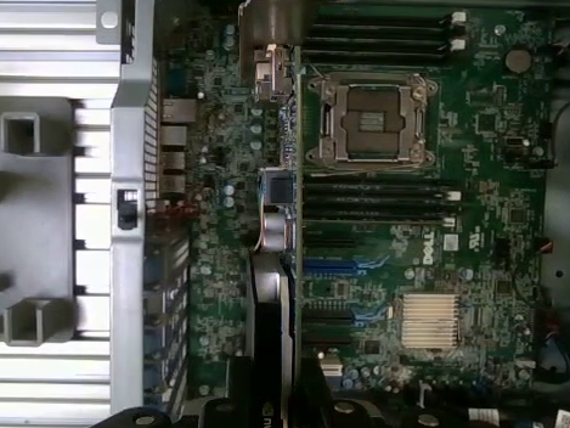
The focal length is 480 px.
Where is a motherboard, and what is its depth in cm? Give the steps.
Location: (411, 131)
Opposite edges: (357, 6), (364, 387)
Apparent size = sqrt((364 - 357)^2 + (387 - 6)^2) = 381 px
Actual size: about 30.4 cm
Depth = focal length * actual size / apparent size = 480 * 30.4 / 381 = 38.3 cm
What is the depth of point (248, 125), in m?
0.378
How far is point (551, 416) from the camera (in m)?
0.346
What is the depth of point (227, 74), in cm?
37.6
